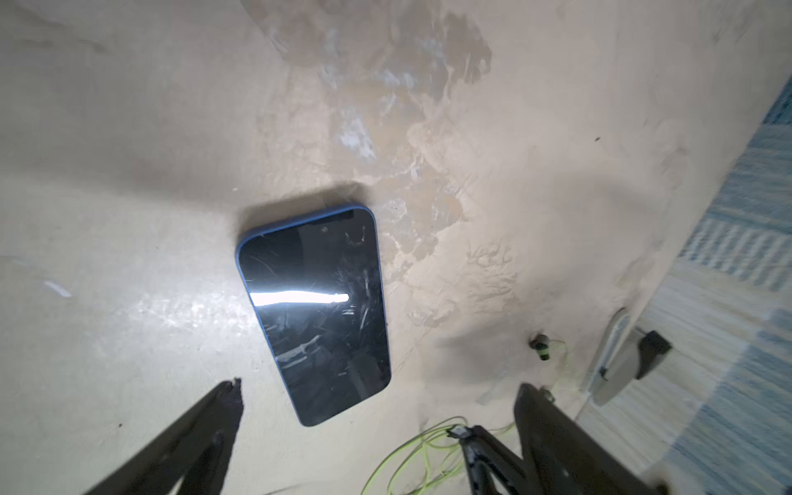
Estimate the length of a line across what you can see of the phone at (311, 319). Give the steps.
Real size: about 6.7 cm
Endpoints: (264, 332), (382, 300)
Apparent size = sqrt((382 - 264)^2 + (332 - 300)^2) = 122 px
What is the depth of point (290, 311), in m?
0.145
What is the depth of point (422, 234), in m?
0.171
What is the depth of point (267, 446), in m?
0.184
